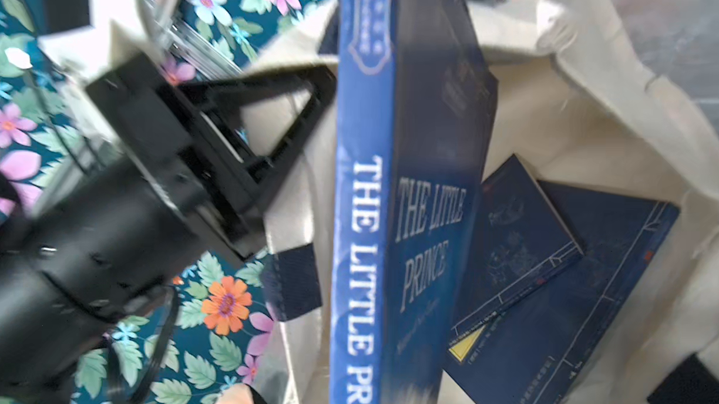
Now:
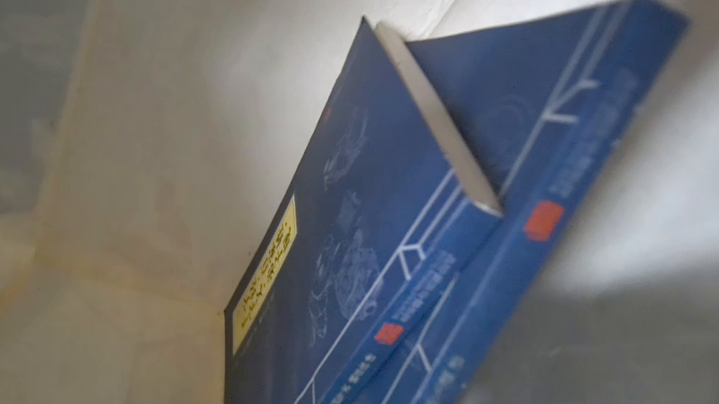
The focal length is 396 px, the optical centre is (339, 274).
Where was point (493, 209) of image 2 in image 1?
[593, 248]
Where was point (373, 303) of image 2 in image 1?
[536, 272]
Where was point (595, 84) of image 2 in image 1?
[631, 221]
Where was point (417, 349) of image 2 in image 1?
[555, 288]
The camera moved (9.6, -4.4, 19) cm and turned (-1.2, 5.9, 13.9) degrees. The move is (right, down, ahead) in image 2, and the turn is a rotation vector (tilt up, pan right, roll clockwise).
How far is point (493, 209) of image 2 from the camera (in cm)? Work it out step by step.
Same point in image 1: (593, 248)
Lens distortion: small
Without the rotation = (593, 248) rotated by (1.2, -5.9, -13.9) degrees = (526, 189)
Parallax in x = 526 - 493 = 33 px
Pixels from centre = 526 - 339 = 187 px
Depth = (focal length × move right - pixels from centre × move ahead) / parallax = (396 × 9.6 - 187 × 19) / 33 = (3801.6 - 3553) / 33 = 248.6 / 33 = 7.5 cm
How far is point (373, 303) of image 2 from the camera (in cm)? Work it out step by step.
Same point in image 1: (536, 272)
Lens distortion: small
Without the rotation = (536, 272) rotated by (1.2, -5.9, -13.9) degrees = (481, 224)
Parallax in x = 481 - 373 = 108 px
Pixels from centre = 481 - 339 = 142 px
Depth = (focal length × move right - pixels from centre × move ahead) / parallax = (396 × 9.6 - 142 × 19) / 108 = (3801.6 - 2698) / 108 = 1103.6 / 108 = 10.2 cm
